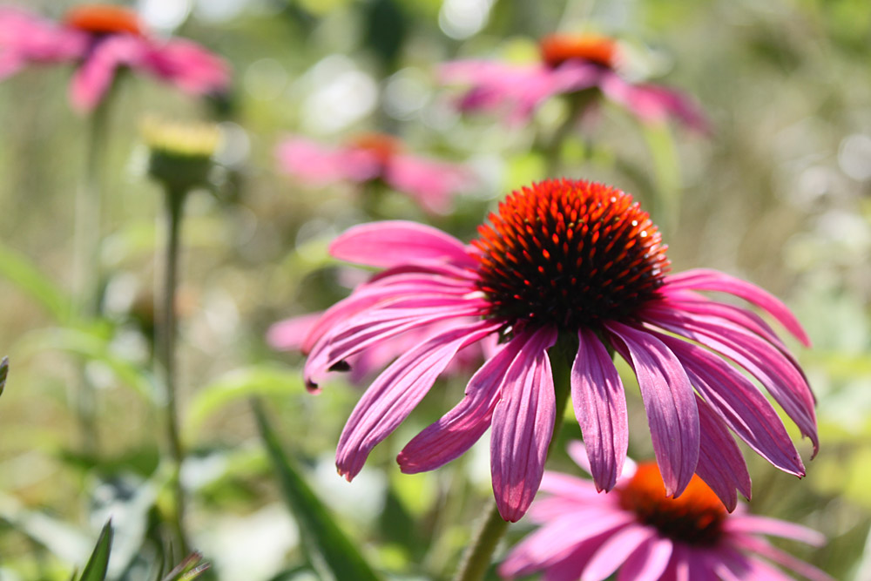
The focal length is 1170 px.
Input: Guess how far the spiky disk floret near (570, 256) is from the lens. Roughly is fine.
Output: 25 centimeters
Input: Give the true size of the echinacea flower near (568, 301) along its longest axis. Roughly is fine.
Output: 9 centimeters
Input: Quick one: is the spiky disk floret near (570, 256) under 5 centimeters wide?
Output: yep
